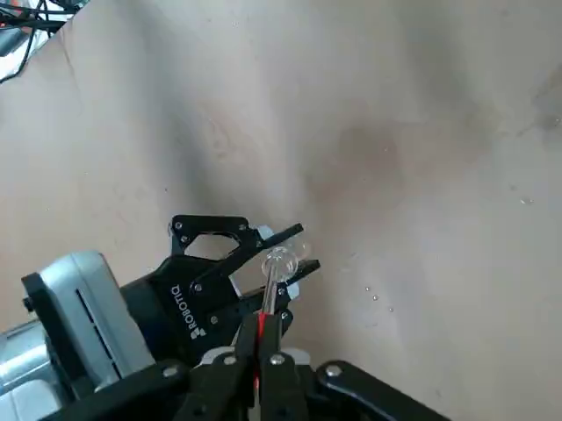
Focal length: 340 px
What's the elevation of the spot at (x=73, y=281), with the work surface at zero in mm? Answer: 296
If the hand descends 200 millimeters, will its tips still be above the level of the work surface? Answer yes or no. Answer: yes
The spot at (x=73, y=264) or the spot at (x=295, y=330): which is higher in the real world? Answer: spot at (x=73, y=264)
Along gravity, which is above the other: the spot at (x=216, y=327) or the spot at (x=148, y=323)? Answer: spot at (x=148, y=323)
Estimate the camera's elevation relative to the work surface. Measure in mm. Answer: 381
